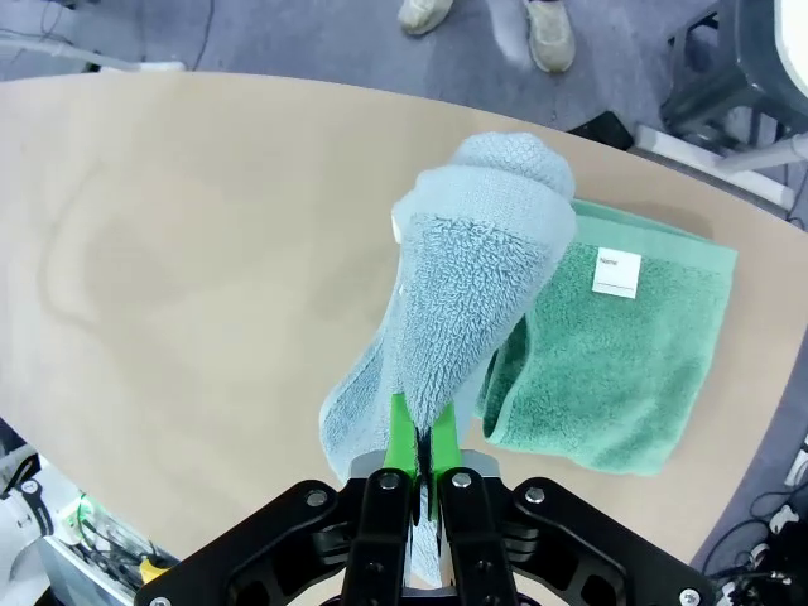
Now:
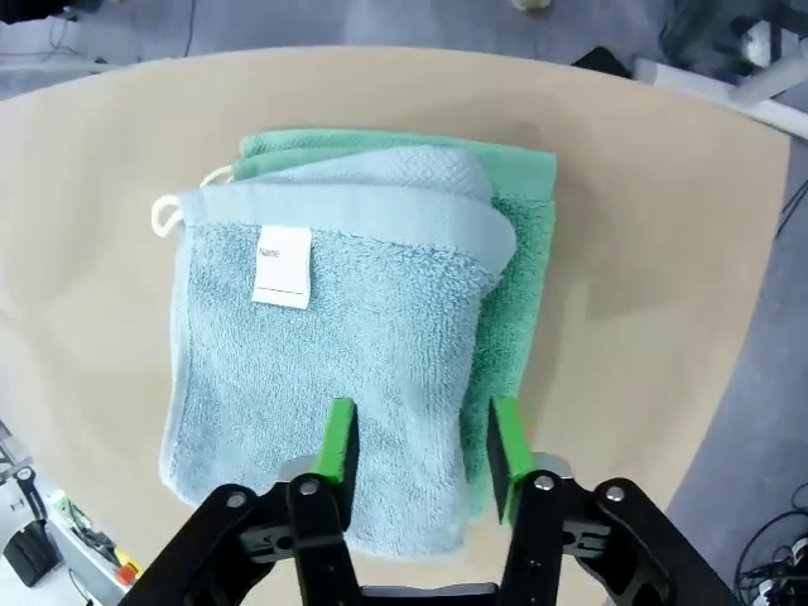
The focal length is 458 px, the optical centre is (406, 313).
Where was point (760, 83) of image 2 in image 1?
[746, 159]
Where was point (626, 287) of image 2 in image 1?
[743, 324]
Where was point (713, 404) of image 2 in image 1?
[776, 392]
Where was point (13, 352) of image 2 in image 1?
[65, 356]
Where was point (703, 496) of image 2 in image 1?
hidden
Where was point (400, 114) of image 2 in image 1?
[636, 205]
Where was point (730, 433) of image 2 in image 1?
hidden
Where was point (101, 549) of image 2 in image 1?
[108, 567]
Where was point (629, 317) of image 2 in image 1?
[742, 341]
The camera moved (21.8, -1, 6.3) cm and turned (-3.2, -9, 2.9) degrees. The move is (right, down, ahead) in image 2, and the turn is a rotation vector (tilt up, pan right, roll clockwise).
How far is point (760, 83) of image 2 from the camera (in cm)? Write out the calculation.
Match in image 1: (746, 159)
Lens distortion: too large to triangulate
Estimated depth ≈ 58.3 cm
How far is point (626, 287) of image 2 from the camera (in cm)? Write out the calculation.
Match in image 1: (743, 324)
Lens distortion: too large to triangulate
Estimated depth ≈ 19.3 cm
